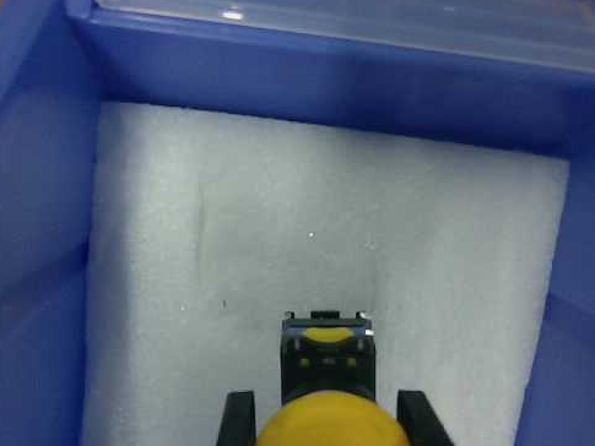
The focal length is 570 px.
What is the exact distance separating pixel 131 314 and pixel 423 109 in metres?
0.126

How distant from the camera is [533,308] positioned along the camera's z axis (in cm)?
22.1

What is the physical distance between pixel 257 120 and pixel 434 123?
63 mm

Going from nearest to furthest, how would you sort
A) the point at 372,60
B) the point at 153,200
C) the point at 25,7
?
the point at 25,7 → the point at 372,60 → the point at 153,200

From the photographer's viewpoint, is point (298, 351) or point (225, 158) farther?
point (225, 158)

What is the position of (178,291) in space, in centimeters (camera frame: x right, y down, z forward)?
(-4.3, 2.5, 20.6)

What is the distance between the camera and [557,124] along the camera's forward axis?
0.199 m

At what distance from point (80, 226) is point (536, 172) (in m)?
0.166

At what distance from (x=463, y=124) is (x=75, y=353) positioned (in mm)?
158

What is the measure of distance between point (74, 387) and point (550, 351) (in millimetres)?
174

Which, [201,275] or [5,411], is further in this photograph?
[201,275]

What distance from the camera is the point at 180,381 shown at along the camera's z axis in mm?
210

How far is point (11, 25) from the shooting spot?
141 mm

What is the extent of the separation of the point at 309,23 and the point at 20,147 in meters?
0.085

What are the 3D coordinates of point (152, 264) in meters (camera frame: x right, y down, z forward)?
(-0.052, 0.015, 0.204)

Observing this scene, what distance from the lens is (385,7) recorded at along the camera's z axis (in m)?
0.171

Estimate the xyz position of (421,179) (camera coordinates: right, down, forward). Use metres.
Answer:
(0.046, -0.016, 0.211)

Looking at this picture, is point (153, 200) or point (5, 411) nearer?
point (5, 411)

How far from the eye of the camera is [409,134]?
210 millimetres

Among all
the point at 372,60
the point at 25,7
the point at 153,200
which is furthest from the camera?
the point at 153,200

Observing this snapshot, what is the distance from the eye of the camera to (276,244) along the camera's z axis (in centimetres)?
20.8

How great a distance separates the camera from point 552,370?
212mm

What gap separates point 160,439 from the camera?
0.694 ft
